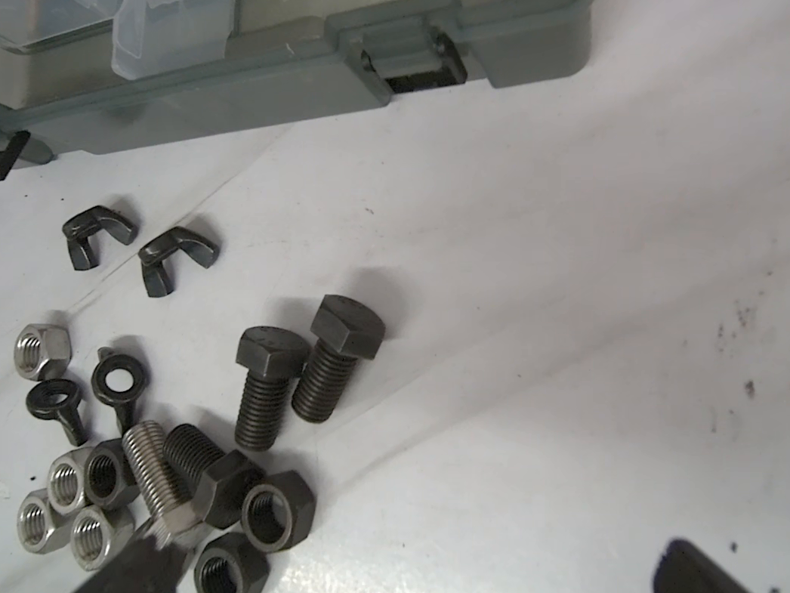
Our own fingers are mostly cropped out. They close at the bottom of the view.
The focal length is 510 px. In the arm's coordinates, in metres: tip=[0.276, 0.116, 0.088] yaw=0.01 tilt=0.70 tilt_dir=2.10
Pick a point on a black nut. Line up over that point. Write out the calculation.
Black nut: pixel (229, 572)
Where the gripper would land: (491, 474)
Offset right in the picture ~ -0.103 m
Offset up in the picture ~ -0.044 m
Picture right, in the arm's axes = (cos(yaw), sin(yaw)) = (cos(0.01), sin(0.01)) = (1.000, 0.010)
Picture up, in the arm's axes = (-sin(yaw), cos(yaw)) = (-0.010, 1.000)
Move = offset right * picture right + offset up * picture up = -0.103 * (1.000, 0.010) + (-0.044) * (-0.010, 1.000) = (-0.103, -0.045) m
Goal = tip + move = (0.276, 0.116) + (-0.103, -0.045) = (0.173, 0.071) m
Length of the move = sqrt((-0.103)**2 + (-0.045)**2) = 0.112 m
Lined up before the move (within 0.02 m)? 0.112 >= 0.02, so no
